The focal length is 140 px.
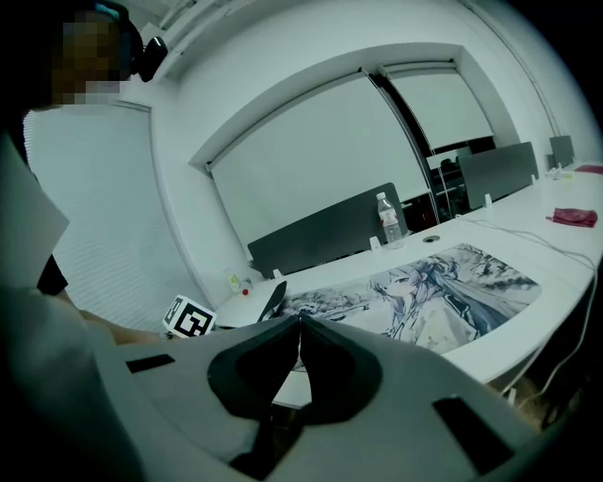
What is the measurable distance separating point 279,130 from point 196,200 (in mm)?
706

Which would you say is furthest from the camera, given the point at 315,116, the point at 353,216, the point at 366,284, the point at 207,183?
the point at 207,183

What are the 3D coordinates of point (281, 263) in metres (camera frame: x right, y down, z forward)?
(-0.108, 0.105, 0.764)

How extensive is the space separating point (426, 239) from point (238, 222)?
1.074 m

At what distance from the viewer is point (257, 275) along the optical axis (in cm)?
111.5

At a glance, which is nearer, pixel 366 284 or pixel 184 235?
pixel 366 284

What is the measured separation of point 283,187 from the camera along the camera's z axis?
81.7cm

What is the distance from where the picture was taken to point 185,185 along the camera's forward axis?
0.758 m

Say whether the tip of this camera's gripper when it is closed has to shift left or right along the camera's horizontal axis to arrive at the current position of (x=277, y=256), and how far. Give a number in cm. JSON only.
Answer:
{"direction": "left", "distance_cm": 12.0}

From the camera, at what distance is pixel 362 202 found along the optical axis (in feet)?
1.840

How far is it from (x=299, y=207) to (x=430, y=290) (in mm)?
725

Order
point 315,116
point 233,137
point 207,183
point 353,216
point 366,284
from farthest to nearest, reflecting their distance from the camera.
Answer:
point 207,183
point 233,137
point 315,116
point 353,216
point 366,284

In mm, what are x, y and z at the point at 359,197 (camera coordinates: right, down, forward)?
(244, -196, 557)

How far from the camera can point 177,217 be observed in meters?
0.672

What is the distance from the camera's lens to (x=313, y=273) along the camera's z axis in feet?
2.209

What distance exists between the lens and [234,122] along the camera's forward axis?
665mm

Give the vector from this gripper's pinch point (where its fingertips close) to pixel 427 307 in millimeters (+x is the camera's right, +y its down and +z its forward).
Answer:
(262, 75, 111)

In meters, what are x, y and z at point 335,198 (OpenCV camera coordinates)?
(0.192, -0.254, 0.755)

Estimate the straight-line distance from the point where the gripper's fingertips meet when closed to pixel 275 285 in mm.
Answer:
657

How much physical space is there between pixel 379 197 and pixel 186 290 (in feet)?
3.349

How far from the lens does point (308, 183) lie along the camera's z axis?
2.527 ft

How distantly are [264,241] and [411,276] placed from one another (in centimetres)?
66.0

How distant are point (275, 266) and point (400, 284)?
24.12 inches

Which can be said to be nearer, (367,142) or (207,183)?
(367,142)

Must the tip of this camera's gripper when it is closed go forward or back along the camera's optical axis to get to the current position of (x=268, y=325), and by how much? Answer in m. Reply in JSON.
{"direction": "back", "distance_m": 0.025}

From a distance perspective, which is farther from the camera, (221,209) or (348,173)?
(221,209)

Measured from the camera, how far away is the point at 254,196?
87.9 cm
